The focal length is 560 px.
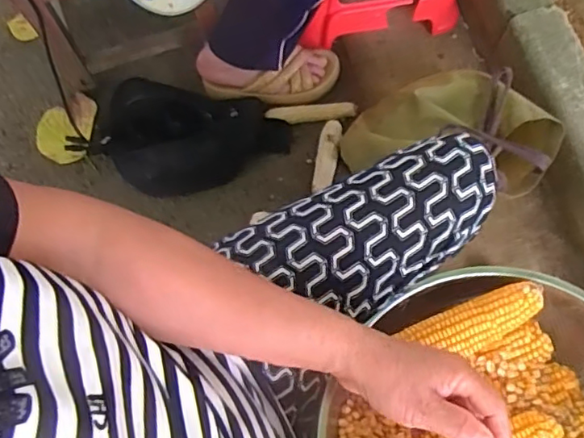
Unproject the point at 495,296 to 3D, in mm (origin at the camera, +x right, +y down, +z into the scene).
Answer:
(185, 70, 497)

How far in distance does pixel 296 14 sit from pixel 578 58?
467 millimetres

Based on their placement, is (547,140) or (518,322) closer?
(518,322)

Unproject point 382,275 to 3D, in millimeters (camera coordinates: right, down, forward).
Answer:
(77, 47, 466)

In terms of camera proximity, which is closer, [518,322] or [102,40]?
[518,322]

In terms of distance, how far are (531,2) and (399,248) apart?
27.12 inches

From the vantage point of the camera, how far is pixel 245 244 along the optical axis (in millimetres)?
479

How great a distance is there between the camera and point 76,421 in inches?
9.77

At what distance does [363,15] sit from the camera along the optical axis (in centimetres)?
100.1

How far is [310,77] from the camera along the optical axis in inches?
38.78

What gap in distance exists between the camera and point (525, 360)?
50.2 cm

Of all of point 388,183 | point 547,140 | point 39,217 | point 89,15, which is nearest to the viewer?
point 39,217

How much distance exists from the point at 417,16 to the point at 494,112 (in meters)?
0.29

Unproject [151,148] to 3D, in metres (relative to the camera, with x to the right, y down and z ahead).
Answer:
(-0.223, -0.113, 0.907)

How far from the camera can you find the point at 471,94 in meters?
0.88

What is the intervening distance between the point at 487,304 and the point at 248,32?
0.58 m

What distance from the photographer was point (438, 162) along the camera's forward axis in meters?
0.48

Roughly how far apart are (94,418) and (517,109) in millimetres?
757

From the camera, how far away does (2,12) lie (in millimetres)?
1120

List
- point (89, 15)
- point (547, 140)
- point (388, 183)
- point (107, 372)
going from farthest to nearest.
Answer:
point (89, 15) > point (547, 140) > point (388, 183) > point (107, 372)

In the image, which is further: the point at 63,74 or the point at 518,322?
the point at 63,74

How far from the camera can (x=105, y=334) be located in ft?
0.93

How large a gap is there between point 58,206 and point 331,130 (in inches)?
27.06
